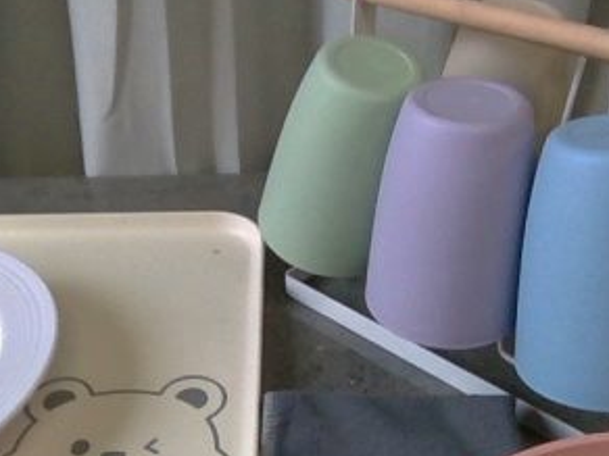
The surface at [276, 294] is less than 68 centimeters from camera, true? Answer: yes
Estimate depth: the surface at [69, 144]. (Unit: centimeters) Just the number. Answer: 64.1
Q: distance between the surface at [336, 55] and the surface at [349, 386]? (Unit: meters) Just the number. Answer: 0.165
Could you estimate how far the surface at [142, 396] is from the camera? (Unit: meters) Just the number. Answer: 0.420
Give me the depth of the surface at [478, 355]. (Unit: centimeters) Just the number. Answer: 43.4
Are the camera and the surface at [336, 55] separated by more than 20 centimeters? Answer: yes
